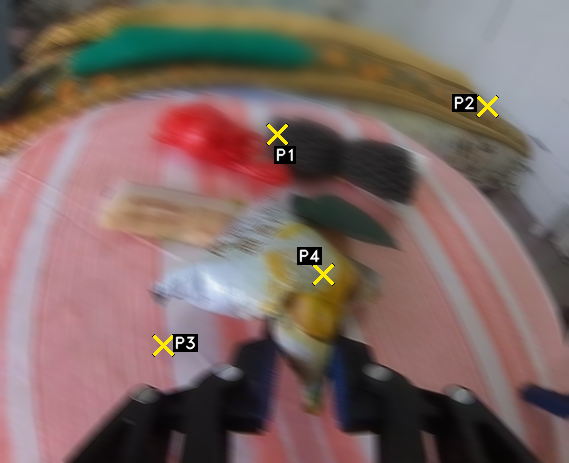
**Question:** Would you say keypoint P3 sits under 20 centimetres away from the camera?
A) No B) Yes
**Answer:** B

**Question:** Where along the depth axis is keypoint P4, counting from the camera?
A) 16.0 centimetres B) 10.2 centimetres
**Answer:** B

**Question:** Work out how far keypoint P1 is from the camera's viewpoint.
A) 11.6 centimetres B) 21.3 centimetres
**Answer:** B

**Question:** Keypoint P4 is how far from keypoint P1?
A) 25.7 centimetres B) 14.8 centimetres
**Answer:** B

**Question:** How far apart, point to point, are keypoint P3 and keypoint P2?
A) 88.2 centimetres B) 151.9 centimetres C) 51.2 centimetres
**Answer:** B

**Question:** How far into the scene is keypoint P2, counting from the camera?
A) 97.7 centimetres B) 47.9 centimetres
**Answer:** A

